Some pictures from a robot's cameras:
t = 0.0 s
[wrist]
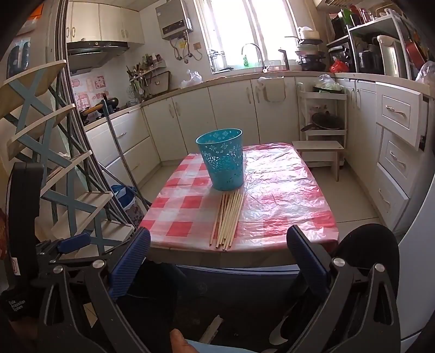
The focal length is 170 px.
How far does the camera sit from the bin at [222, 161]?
roughly 17.8 inches
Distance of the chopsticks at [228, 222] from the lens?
roughly 15.2 inches
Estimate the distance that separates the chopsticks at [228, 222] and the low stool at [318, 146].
roughly 38.1 inches
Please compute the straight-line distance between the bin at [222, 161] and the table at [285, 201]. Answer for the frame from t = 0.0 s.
roughly 7.9 inches
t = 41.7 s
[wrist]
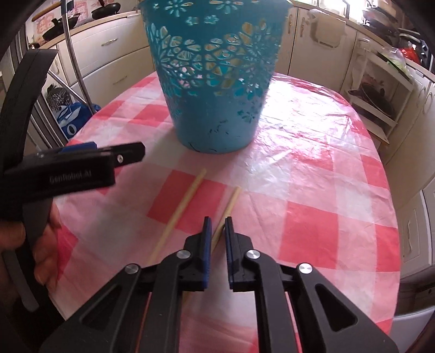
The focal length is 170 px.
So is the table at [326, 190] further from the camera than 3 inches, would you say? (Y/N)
Y
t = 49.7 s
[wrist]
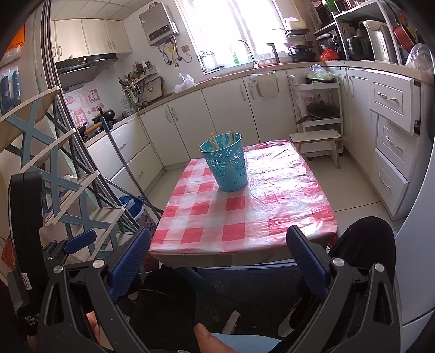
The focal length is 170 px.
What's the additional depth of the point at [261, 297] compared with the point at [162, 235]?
roughly 4.2 inches
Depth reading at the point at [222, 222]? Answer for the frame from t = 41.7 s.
roughly 5.2 inches
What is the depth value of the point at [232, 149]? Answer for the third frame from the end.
roughly 17.2 inches
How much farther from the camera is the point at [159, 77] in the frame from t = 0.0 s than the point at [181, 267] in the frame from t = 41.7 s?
62.8 inches
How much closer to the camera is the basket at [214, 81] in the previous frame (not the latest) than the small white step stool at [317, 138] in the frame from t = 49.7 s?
34.4 inches
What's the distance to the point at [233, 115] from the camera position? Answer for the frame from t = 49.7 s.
roughly 54.8 inches
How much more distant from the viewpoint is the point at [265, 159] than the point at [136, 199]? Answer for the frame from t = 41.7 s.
roughly 1.2 inches
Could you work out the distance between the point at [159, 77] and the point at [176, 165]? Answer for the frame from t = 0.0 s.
roughly 44.6 inches
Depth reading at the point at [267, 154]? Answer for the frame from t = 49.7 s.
roughly 25.8 inches
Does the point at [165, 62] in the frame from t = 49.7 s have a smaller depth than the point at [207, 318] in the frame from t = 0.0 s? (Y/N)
N
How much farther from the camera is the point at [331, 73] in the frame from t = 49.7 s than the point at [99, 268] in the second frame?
29.7 inches
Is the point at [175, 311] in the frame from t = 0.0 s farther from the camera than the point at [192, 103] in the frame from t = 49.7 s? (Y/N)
N
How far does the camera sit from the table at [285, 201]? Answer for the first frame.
roughly 15.8 inches
